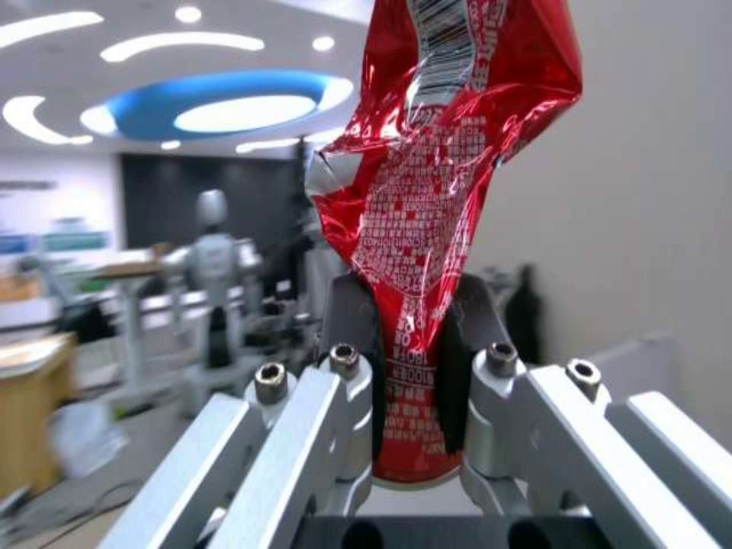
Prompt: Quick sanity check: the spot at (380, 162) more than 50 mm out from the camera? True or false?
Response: true

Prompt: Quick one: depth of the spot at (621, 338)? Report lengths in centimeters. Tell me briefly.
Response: The z-distance from the camera to the spot at (621, 338) is 155.4 cm.

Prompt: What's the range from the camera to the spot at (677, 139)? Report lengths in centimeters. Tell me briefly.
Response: Looking through the camera, the spot at (677, 139) is about 136.1 cm away.

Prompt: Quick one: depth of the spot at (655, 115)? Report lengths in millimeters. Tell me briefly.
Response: The camera is separated from the spot at (655, 115) by 1414 mm.

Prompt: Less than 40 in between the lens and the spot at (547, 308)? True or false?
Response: false

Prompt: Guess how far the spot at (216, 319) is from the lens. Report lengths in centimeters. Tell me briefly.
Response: Looking through the camera, the spot at (216, 319) is about 233.5 cm away.

